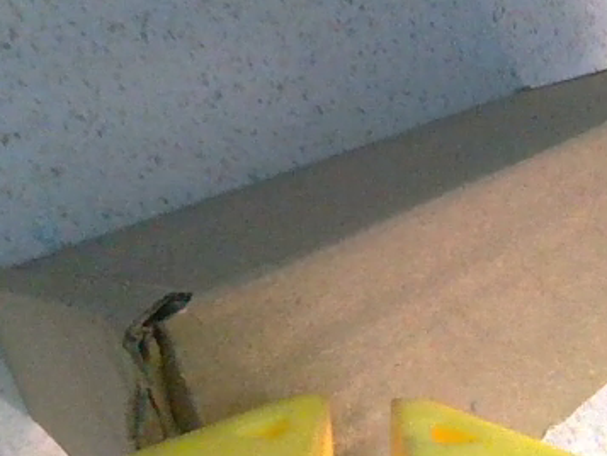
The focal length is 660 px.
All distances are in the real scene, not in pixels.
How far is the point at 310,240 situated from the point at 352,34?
212 mm

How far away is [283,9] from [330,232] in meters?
0.20

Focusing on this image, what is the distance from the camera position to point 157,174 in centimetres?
25.1

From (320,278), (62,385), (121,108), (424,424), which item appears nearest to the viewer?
(424,424)

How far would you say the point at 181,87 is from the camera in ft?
0.84

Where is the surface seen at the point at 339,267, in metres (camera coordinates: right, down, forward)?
(0.006, 0.006, 0.103)

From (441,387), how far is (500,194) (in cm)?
3.7

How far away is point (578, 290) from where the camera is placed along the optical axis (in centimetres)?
12.9

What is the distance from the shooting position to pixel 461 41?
33.6cm

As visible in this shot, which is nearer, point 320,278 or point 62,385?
point 320,278

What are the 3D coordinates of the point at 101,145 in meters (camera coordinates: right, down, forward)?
(-0.072, -0.030, 0.240)

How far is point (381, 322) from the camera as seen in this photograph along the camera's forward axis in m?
0.10

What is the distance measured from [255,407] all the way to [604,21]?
0.40 metres

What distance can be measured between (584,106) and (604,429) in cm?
27.2

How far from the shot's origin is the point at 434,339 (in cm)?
11.0

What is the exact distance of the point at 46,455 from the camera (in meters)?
0.23

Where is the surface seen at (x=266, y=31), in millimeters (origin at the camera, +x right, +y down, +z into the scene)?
(-16, -83, 277)

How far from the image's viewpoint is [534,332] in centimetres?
12.1

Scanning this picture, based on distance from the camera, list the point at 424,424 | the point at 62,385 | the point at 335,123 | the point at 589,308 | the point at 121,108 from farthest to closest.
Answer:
the point at 335,123, the point at 121,108, the point at 62,385, the point at 589,308, the point at 424,424

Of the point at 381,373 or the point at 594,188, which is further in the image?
the point at 594,188

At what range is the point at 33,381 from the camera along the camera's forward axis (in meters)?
0.19

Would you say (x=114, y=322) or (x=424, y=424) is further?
(x=114, y=322)
